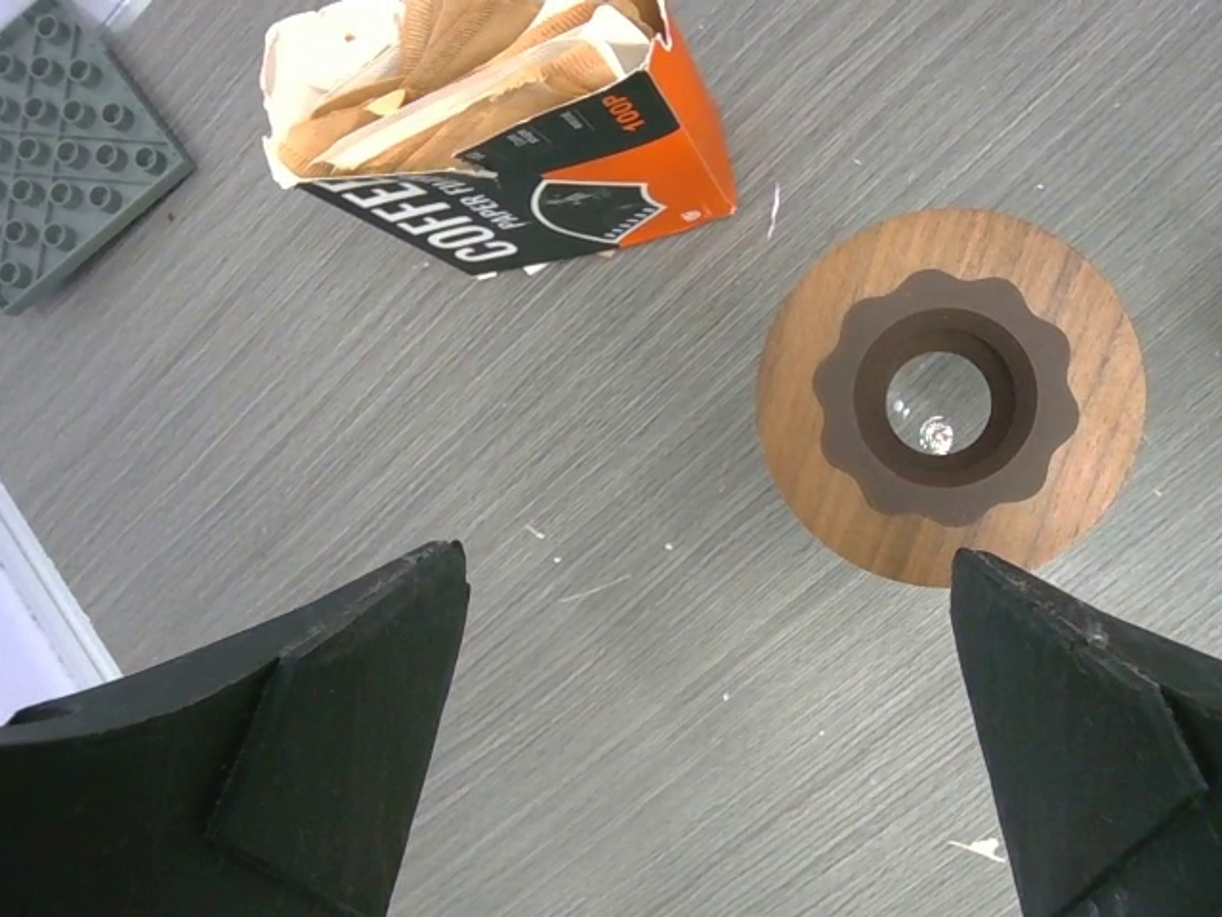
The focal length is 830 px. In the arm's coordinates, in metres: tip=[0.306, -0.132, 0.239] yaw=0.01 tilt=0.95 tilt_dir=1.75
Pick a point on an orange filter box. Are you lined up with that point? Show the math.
Orange filter box: pixel (522, 115)
Spot straight below the gripper: (827, 532)
Error right in the image ≈ -0.081 m
Error up in the image ≈ 0.133 m
Image right, in the arm's axes = (cos(yaw), sin(yaw)) = (cos(0.01), sin(0.01)) = (1.000, 0.010)
Image up, in the arm's axes = (-sin(yaw), cos(yaw)) = (-0.010, 1.000)
Move = error right × image right + error up × image up = -0.081 × (1.000, 0.010) + 0.133 × (-0.010, 1.000) = (-0.082, 0.132) m
Goal = tip + move = (0.306, -0.132) + (-0.082, 0.132) = (0.224, 0.000) m
Length of the move = √((-0.082)² + 0.132²) = 0.155 m
Lined up (within 0.02 m)? 0.155 ≥ 0.02, so no
